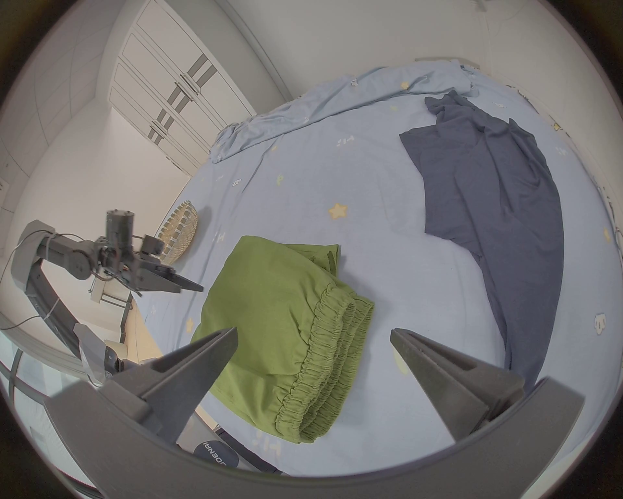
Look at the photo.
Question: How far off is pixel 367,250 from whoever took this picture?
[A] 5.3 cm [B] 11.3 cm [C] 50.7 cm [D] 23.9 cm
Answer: [D]

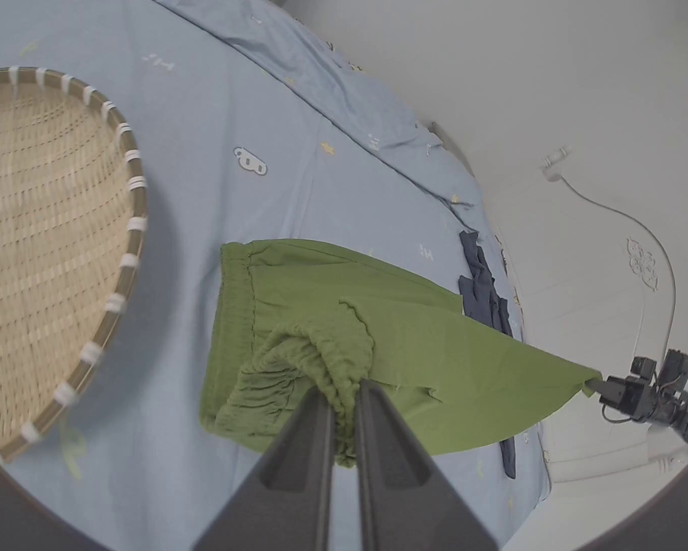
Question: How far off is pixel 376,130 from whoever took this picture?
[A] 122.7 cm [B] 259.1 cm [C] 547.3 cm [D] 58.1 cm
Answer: [D]

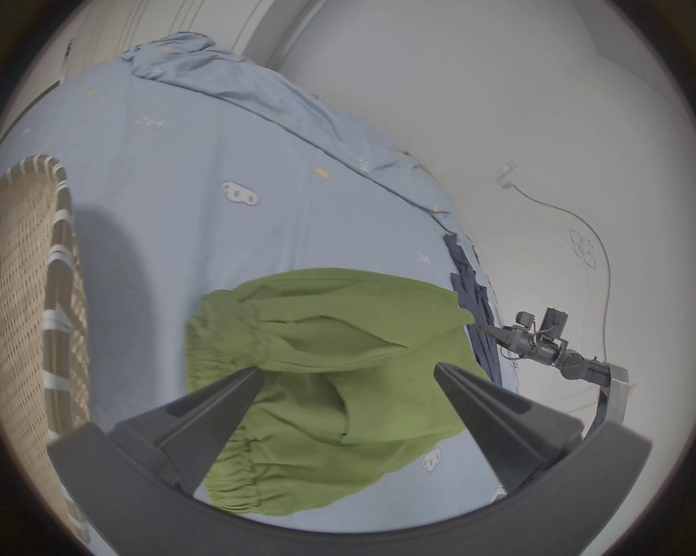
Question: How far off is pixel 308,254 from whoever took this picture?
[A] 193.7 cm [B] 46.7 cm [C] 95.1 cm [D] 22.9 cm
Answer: [D]

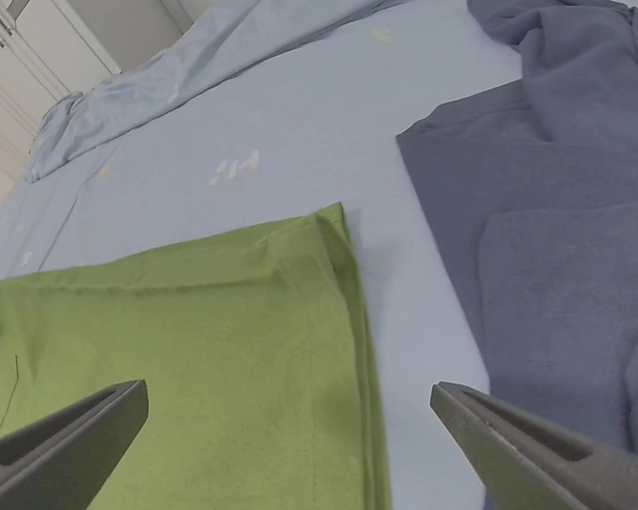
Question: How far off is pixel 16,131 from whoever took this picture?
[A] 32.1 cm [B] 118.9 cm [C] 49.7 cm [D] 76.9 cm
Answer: [B]

